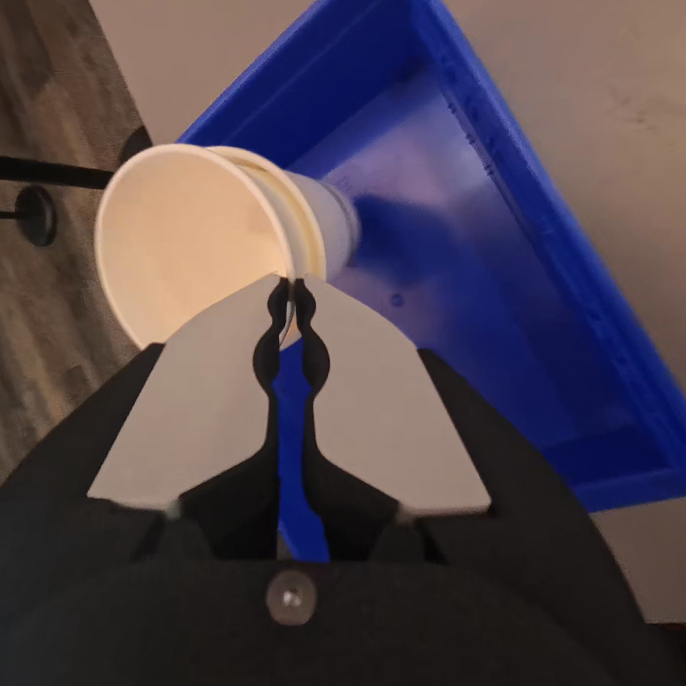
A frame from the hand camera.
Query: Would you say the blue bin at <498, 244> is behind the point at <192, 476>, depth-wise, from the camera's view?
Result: yes
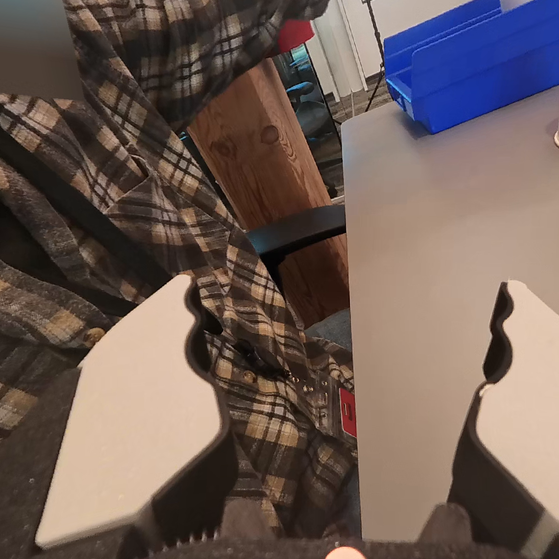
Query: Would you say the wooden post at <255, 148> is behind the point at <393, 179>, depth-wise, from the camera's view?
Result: yes
